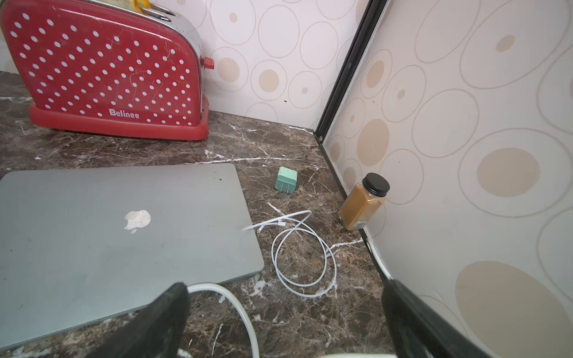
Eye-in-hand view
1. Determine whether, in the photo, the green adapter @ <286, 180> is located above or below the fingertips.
above
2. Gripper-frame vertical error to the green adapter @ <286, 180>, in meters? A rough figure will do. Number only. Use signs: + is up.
-0.10
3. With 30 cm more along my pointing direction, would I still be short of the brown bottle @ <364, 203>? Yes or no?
no
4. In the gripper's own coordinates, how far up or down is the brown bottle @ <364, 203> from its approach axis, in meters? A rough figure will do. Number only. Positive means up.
-0.10
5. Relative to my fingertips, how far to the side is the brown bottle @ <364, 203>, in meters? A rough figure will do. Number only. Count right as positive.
+0.13
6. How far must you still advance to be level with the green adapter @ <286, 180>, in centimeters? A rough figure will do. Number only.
29
